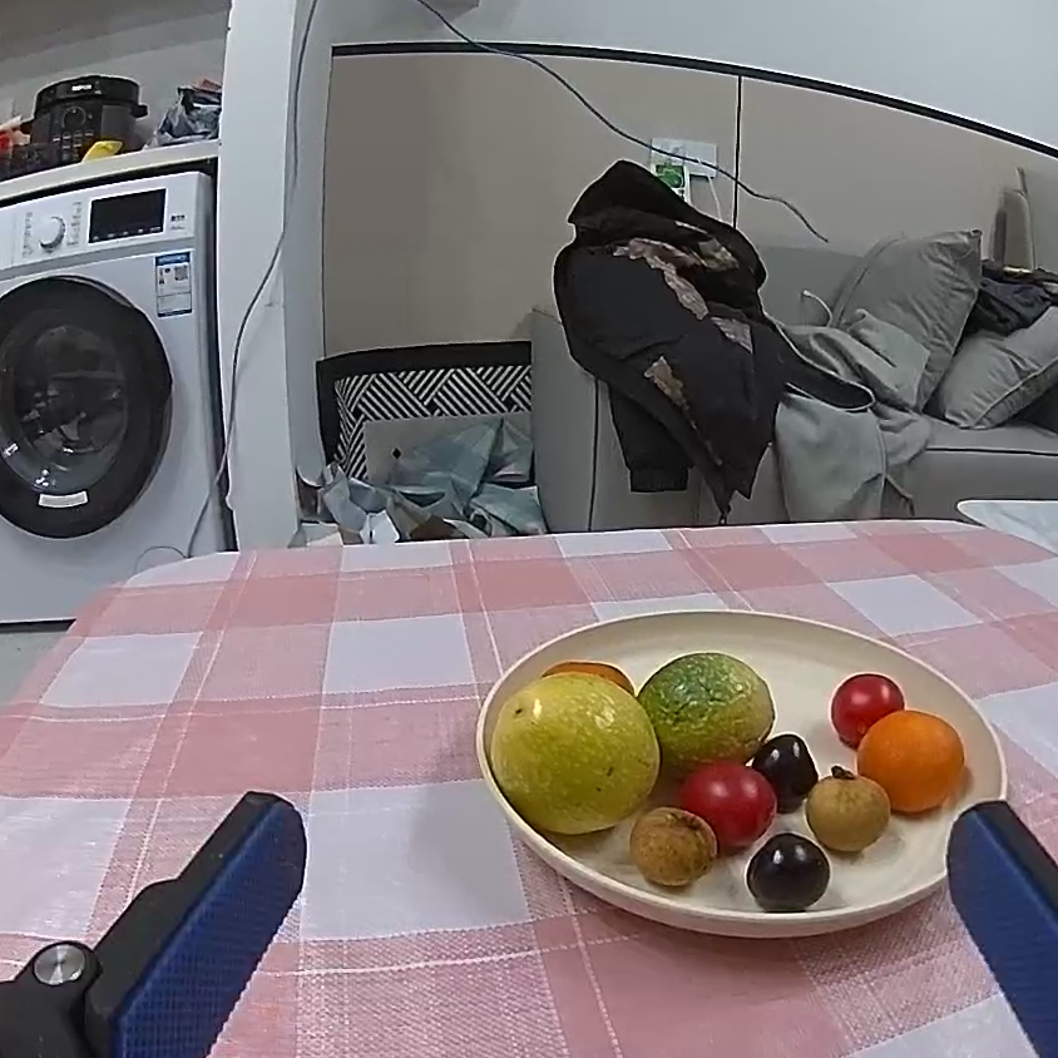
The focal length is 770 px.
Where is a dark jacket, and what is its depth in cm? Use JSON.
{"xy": [665, 356], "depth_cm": 119.7}
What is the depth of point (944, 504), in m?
1.683
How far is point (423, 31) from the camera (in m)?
1.919
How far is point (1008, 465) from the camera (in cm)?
170.4
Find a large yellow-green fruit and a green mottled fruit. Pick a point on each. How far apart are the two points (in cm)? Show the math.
Large yellow-green fruit: pixel (573, 751), depth ≈ 20.7 cm
Green mottled fruit: pixel (708, 713), depth ≈ 23.9 cm
Difference across the image ≈ 4.1 cm
Depth difference = 23.9 - 20.7 = 3.2 cm
Straight-line distance = √(difference across the image² + depth difference²) = √(4.1² + 3.2²) = 5.2 cm
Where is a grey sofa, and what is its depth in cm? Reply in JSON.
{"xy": [1002, 473], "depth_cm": 170.3}
